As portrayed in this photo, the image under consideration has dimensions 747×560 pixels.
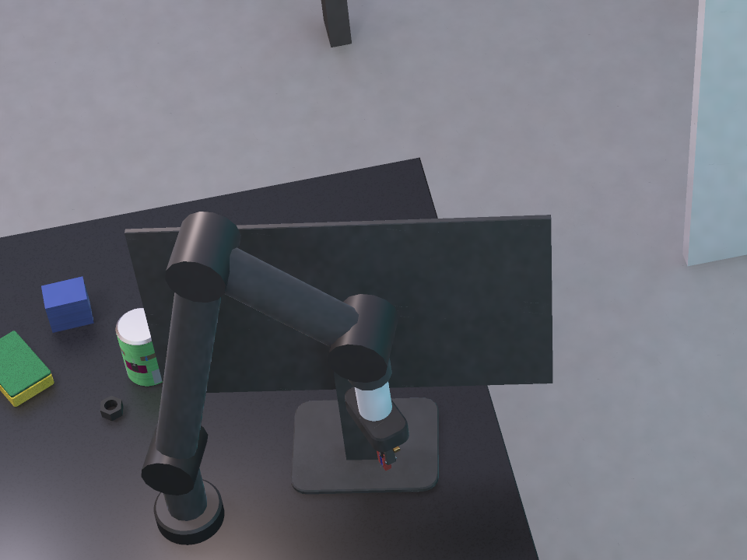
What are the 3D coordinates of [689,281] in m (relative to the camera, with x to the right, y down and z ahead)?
(0.644, 0.002, 3.968)

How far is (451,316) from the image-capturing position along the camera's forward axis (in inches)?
105.99

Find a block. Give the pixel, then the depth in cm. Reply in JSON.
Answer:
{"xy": [67, 304], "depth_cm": 309.0}

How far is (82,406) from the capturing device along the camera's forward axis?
302.6cm

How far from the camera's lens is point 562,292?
397.4cm

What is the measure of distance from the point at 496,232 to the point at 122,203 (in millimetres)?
1823

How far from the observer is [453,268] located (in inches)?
103.01

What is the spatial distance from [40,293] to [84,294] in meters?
0.123

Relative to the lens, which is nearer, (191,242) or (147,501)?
(191,242)

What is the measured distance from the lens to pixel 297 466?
9.538ft

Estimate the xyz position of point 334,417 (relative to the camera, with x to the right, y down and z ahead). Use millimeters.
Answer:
(-60, 209, 2962)

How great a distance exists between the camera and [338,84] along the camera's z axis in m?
4.434

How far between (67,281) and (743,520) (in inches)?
52.43

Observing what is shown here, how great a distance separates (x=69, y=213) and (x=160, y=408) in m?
1.647

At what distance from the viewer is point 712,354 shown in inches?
151.17

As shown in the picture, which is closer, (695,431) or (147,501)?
(147,501)

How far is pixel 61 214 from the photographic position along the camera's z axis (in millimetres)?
4229

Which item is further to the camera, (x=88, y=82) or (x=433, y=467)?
(x=88, y=82)

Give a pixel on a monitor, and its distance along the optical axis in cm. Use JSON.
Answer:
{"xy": [443, 334], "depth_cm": 272.2}
